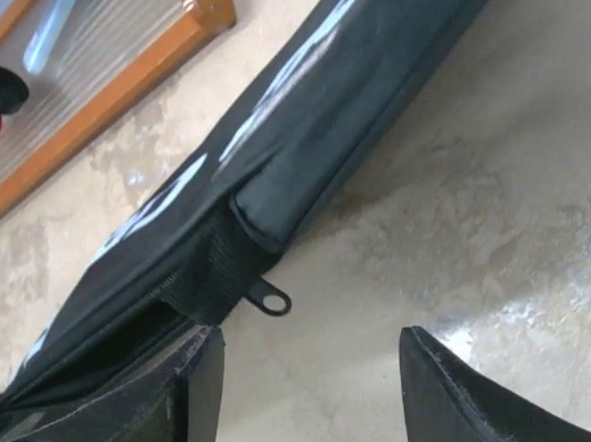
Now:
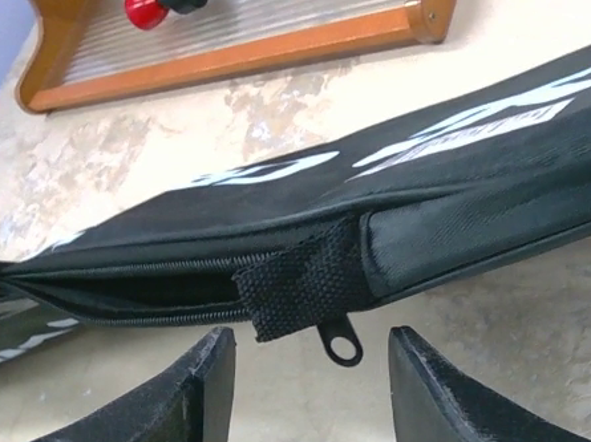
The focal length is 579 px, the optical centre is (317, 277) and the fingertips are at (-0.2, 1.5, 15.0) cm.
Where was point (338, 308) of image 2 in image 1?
[251, 276]
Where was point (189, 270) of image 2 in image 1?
[134, 313]
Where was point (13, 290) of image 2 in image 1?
[13, 414]
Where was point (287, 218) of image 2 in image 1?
[178, 233]
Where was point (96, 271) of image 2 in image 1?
[68, 357]
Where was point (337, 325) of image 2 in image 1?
[259, 288]
